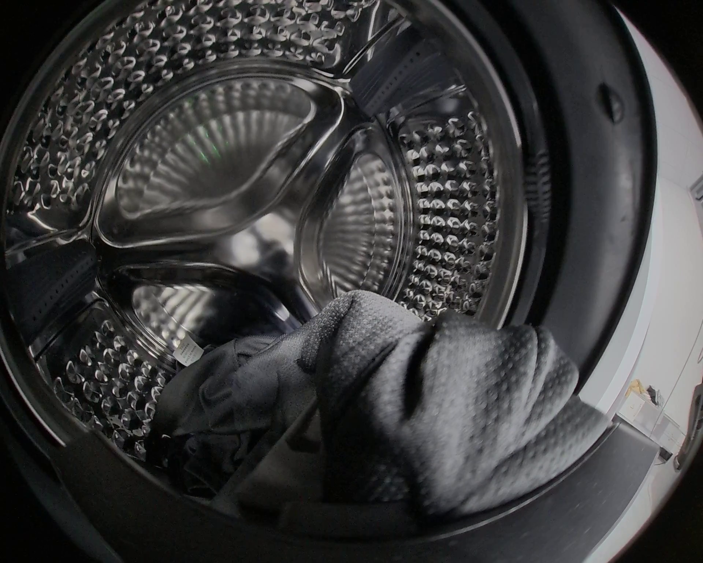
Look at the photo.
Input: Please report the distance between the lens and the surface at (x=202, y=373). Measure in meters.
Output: 0.120 m
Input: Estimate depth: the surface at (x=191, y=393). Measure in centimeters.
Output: 10.9 cm
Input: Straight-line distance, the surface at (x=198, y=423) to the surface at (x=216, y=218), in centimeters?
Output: 19.8 cm
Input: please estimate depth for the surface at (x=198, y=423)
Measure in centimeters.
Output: 9.8 cm
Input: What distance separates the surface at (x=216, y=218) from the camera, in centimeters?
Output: 17.9 cm
